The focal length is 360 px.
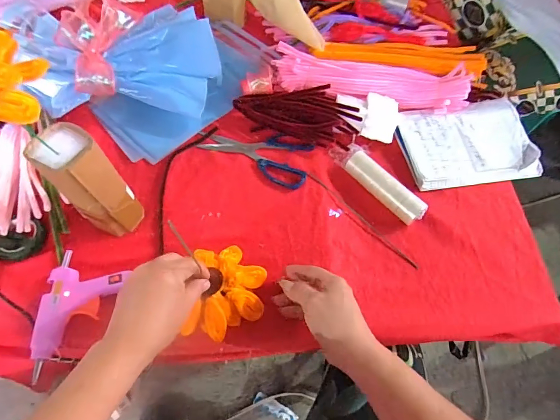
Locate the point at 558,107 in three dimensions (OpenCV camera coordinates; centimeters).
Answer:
(55.8, -20.6, 72.4)

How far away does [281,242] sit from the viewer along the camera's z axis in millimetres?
480

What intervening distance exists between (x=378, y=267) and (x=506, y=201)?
0.230 metres

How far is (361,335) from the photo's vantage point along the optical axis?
0.335 m

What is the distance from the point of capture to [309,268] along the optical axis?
40.4cm

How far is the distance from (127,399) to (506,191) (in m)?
0.882

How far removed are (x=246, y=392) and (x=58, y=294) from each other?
1.891 feet

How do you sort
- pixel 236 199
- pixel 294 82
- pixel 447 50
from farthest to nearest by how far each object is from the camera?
1. pixel 447 50
2. pixel 294 82
3. pixel 236 199

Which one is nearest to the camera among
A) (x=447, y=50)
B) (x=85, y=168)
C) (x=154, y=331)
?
(x=154, y=331)

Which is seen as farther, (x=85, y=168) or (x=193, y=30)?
(x=193, y=30)

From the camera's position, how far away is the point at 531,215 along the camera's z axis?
117.3 cm

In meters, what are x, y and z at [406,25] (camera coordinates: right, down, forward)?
(0.237, -0.345, 0.675)

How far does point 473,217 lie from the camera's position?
51.8 centimetres

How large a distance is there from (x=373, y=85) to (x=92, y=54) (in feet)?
1.351

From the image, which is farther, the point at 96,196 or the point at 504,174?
the point at 504,174

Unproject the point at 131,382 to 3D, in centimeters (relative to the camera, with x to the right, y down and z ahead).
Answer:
(-12.6, 14.6, 30.6)

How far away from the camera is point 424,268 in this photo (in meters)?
0.474

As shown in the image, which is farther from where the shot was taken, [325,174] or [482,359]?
[482,359]

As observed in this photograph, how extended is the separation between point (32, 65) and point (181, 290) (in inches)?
8.71

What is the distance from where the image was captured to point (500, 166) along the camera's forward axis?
53.3cm

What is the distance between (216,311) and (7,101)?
0.880ft

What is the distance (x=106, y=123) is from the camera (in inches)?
22.30

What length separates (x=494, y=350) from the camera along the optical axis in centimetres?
89.8
